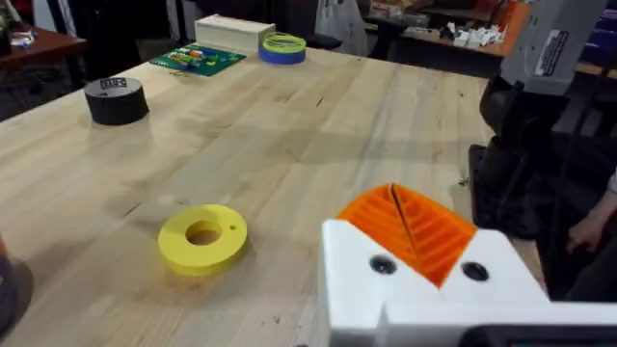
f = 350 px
[request] Estimate the camera's range to the spot at pixel [234, 183].
[reply] ~0.462 m
[request] Say which is more distant from the camera: the spot at pixel [454, 191] or the spot at pixel [185, 15].
[reply] the spot at pixel [185, 15]
[request] What depth would a depth sensor at the camera report for the spot at pixel [494, 139]?
[reply] ~0.452 m
[request] I want to know how far the spot at pixel [206, 256] is from the camera.
[reply] ~0.340 m
